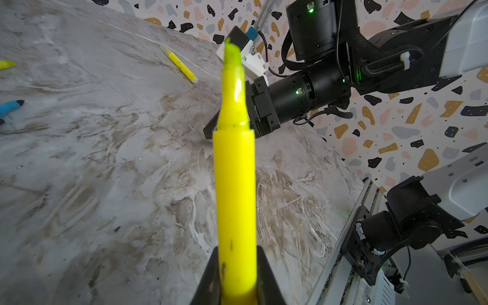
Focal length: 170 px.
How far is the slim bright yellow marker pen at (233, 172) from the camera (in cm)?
5.7
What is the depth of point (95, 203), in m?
0.179
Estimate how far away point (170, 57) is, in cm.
42.0
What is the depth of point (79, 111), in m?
0.230
